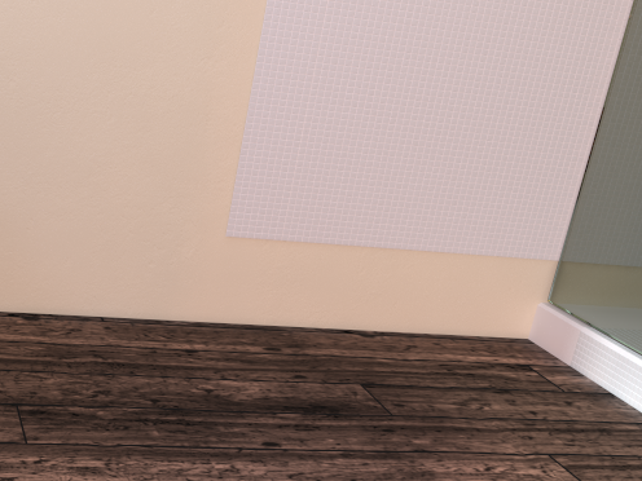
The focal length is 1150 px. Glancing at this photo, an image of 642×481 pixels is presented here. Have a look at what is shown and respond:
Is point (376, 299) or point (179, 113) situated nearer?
point (179, 113)

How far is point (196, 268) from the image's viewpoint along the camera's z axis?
10.6 feet

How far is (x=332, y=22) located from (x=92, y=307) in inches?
39.8

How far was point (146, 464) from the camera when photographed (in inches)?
89.3

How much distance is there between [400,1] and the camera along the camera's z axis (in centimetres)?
320

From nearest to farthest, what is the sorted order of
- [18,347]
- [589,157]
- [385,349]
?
[18,347], [385,349], [589,157]

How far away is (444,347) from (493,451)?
78cm

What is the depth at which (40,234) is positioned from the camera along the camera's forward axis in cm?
304

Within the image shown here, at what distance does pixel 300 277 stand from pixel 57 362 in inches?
33.6

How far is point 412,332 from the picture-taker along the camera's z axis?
3.53 meters

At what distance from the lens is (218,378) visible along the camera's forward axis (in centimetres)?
284

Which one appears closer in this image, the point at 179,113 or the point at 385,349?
the point at 179,113

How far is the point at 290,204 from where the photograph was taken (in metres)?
3.26

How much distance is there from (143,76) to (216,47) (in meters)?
0.21

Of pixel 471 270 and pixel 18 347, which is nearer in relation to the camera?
pixel 18 347

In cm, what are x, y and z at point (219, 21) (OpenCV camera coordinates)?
(-27, -57, 305)

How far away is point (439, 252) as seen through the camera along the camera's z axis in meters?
3.47

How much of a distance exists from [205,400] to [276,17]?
3.48 ft

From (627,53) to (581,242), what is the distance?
55cm

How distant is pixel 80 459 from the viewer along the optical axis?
2236mm

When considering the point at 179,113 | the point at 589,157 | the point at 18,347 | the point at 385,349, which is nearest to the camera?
the point at 18,347

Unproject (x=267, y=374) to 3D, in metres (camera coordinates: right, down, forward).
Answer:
(-0.14, 0.34, 2.93)

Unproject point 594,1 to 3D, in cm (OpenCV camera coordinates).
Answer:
(76, -67, 340)
